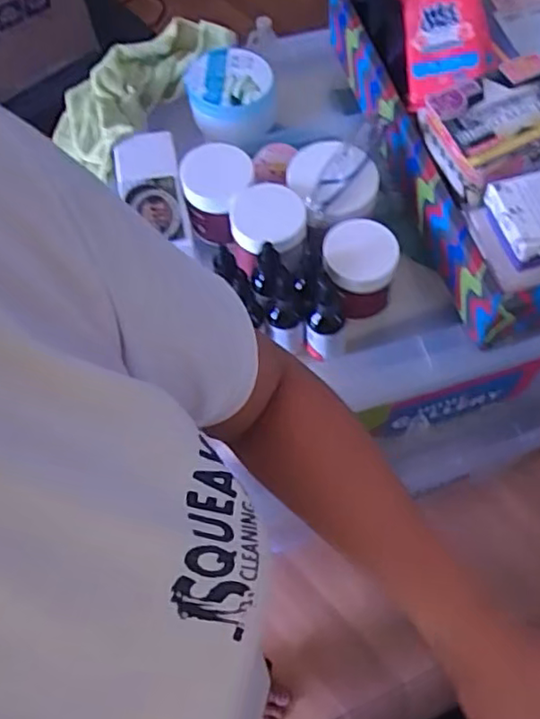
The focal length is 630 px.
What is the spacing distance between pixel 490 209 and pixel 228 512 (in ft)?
1.42

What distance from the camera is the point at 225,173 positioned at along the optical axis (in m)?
0.64

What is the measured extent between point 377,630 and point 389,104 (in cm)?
99.5

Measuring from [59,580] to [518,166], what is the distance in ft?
1.69

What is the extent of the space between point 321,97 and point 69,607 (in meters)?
0.77

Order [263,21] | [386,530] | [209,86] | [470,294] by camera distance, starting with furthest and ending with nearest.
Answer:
[263,21] → [209,86] → [470,294] → [386,530]

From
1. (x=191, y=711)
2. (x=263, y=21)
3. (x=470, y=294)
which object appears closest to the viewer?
(x=191, y=711)

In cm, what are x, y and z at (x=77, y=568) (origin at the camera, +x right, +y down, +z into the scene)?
(-6.4, 7.1, 22.0)

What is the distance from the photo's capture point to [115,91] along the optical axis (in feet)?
2.53

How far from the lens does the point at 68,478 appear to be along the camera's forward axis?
8.79 inches

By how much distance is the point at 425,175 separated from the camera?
0.64 m

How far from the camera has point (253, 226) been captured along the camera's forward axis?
25.35 inches

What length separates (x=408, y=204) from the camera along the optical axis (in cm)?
70.4

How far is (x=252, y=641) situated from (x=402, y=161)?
0.57m

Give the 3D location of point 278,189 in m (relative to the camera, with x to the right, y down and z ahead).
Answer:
(0.011, -0.165, 0.631)

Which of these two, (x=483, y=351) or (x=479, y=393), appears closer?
(x=483, y=351)

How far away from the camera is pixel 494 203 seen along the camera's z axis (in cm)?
55.2

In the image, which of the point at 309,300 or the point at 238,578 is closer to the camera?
the point at 238,578

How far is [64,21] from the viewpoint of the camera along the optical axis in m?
1.33

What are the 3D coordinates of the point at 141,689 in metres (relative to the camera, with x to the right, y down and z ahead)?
(-0.046, 0.121, 0.233)

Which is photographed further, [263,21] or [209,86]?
[263,21]

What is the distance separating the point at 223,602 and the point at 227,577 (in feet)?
0.03

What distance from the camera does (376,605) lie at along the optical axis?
4.108 feet
